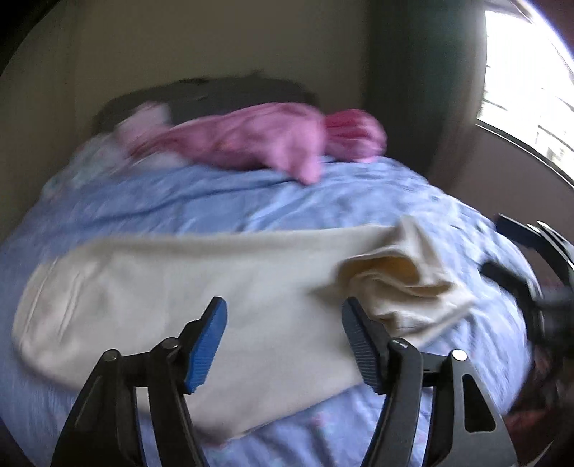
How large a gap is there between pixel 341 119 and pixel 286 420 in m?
0.911

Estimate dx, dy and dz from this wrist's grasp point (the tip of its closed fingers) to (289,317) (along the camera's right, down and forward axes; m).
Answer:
(0.007, 0.049, 0.110)

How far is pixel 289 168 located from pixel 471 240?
0.527m

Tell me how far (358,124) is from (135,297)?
83.2cm

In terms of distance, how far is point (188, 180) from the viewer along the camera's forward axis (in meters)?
0.466

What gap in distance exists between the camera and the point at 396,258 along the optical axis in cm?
24.1

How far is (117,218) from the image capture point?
0.367m

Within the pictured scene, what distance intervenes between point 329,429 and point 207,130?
693mm

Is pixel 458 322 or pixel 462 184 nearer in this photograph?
pixel 458 322

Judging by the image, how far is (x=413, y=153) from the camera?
1433mm

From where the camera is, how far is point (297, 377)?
0.591 ft

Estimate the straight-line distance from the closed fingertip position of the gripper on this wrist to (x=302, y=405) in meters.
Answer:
0.112

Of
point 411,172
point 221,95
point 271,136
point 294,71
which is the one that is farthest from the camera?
point 294,71

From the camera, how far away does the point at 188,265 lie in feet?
0.879

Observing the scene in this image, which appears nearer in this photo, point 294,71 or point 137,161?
point 137,161

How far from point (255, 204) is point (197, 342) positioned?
372 mm

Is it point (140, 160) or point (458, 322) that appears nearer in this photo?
point (458, 322)

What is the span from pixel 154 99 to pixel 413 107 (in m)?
2.029

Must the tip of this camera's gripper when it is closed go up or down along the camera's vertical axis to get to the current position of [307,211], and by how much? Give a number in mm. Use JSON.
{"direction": "up", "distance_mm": 99}

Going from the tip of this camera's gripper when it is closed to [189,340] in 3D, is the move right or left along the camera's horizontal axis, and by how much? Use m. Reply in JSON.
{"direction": "left", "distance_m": 0.037}

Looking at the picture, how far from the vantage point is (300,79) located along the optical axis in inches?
63.68

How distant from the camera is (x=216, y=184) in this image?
466mm

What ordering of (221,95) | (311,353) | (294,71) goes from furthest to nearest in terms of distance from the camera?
(294,71) → (221,95) → (311,353)

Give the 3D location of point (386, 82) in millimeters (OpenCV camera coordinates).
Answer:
(923, -1456, 1434)

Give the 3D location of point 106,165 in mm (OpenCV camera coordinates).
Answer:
(-643, -284, 565)

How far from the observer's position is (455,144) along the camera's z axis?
1042mm

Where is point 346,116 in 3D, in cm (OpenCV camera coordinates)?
(24.6, -50.5, 74.5)
